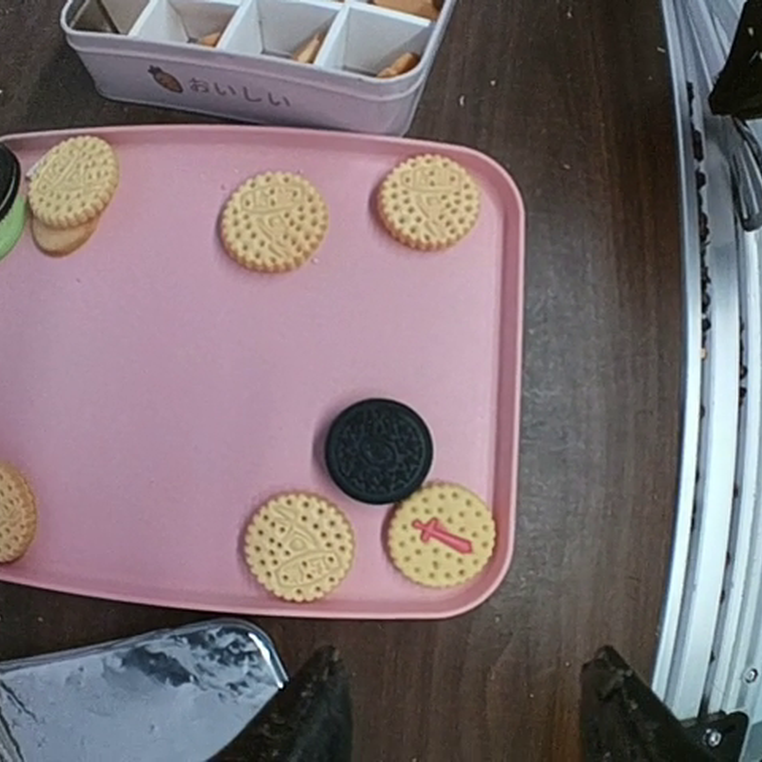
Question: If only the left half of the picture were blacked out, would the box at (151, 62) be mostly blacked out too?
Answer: Yes

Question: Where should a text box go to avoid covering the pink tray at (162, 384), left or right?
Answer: Right

